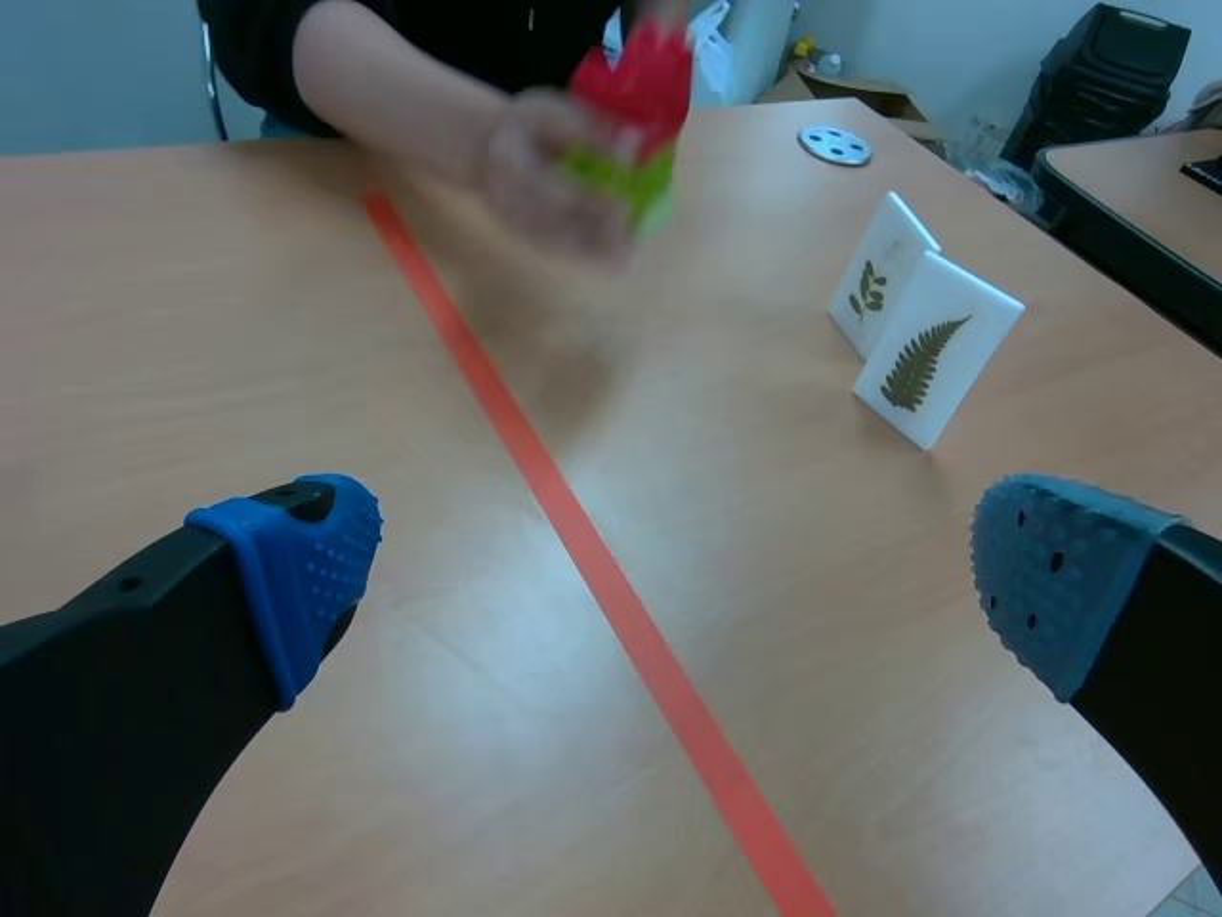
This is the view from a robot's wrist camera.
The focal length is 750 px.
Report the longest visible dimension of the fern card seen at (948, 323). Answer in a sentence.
I'd put the fern card seen at (948, 323) at 0.104 m.
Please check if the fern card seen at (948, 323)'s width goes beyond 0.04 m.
Yes.
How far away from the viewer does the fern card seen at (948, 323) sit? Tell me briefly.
Looks like 0.436 m.
